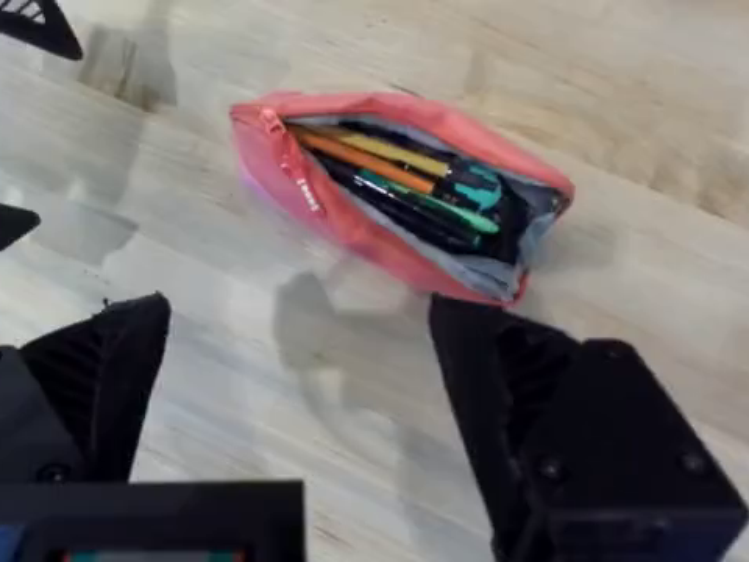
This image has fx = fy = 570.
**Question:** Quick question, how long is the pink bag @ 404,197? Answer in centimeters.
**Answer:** 20.8 cm

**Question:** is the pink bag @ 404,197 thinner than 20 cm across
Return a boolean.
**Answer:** true

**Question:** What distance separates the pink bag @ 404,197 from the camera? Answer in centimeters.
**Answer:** 39.1 cm

